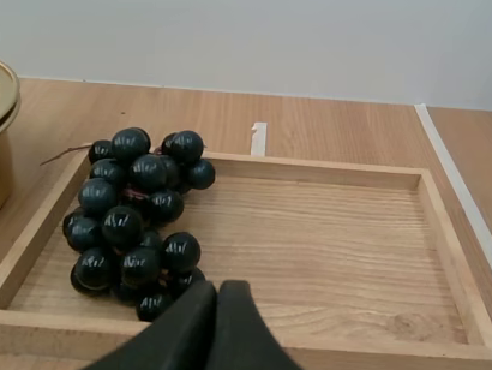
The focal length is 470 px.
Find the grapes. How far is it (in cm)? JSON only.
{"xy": [135, 218], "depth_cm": 23.6}
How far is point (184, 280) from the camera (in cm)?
24.2
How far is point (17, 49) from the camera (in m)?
0.465
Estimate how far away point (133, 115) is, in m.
0.433
